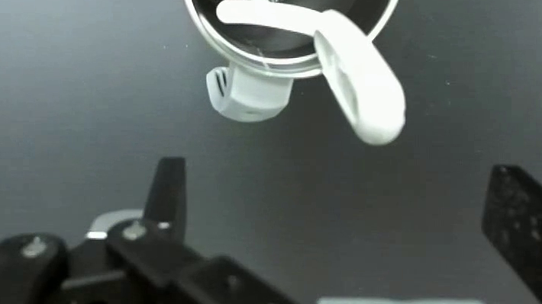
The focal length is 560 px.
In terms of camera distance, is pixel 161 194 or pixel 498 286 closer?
pixel 161 194

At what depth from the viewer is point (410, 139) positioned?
19.76 inches

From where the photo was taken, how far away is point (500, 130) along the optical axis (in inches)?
20.16

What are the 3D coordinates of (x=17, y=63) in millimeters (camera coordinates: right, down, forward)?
(-198, -69, 422)

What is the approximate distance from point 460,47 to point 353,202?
6.42 inches

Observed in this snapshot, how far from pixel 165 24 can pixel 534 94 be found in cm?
32.4

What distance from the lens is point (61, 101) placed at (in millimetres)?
439

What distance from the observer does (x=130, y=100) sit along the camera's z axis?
1.468ft

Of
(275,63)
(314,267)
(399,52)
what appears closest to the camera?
(275,63)

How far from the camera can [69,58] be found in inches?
16.79

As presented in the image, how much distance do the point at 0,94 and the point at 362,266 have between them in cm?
35.9

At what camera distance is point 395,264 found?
0.55 m

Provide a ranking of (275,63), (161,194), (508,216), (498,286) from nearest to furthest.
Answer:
(161,194)
(508,216)
(275,63)
(498,286)

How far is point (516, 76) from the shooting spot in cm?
49.3

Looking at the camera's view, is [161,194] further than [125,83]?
No

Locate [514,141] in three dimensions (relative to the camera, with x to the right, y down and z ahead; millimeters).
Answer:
(217, -10, 518)

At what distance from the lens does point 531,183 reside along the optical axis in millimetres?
148

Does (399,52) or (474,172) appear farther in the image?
(474,172)

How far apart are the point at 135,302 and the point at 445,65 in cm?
41.6

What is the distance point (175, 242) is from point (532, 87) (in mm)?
463

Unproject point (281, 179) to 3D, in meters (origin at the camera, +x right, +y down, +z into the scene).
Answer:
(0.008, 0.024, 0.497)

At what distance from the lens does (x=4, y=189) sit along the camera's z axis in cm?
46.1

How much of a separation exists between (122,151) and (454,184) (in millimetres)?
300
